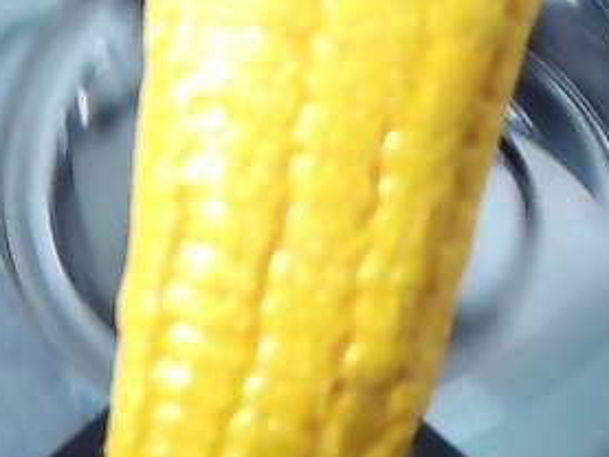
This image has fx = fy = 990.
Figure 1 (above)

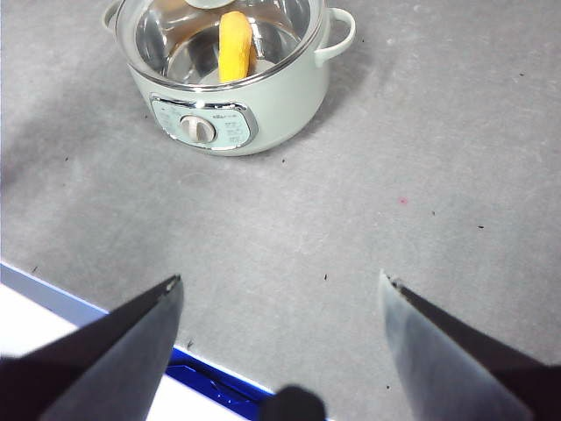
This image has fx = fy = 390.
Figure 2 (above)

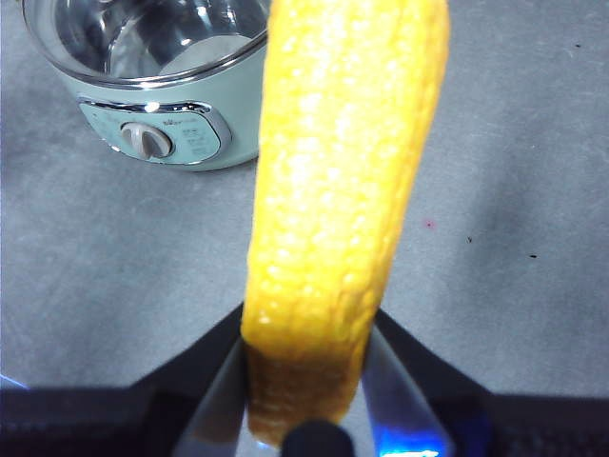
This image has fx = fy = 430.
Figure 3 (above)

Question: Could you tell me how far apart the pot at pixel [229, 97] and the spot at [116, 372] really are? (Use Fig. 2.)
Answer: That's roughly 35.8 centimetres.

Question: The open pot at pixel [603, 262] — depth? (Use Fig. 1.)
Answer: Approximately 27.5 centimetres.

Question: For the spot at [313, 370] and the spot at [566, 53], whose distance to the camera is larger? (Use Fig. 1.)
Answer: Probably the spot at [566, 53].

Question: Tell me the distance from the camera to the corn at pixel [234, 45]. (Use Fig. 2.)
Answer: It's roughly 49.5 centimetres from the lens.

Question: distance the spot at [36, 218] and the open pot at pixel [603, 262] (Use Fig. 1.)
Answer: Close to 19.8 centimetres.

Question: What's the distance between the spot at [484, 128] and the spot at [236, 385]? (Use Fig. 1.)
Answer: 3.3 centimetres

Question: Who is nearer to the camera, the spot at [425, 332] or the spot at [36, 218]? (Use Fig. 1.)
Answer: Going with the spot at [425, 332].

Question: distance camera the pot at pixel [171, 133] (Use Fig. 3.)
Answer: 34.4 centimetres.

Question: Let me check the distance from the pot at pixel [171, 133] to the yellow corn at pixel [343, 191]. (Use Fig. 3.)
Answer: The distance is about 28.9 centimetres.

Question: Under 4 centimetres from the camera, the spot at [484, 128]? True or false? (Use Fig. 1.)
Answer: False

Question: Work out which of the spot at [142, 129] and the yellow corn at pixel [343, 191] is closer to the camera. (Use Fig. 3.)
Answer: Should be the yellow corn at pixel [343, 191].

